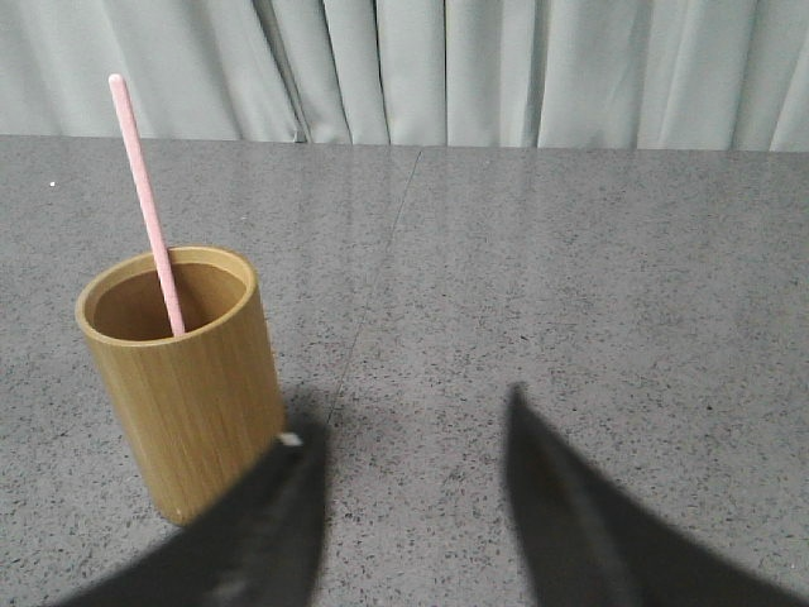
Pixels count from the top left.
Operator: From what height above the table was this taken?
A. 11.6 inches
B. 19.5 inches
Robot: A.
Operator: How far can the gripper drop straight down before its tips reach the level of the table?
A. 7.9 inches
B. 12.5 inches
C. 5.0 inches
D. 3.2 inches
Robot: A.
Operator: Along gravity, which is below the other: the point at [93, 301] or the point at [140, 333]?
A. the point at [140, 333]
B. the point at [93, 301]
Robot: A.
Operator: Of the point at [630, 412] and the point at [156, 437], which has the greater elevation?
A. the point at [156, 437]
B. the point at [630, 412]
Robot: A.
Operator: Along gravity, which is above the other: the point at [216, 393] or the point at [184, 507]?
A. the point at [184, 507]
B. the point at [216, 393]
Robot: B.
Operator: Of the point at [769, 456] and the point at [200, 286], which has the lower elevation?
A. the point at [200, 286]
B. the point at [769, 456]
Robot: B.
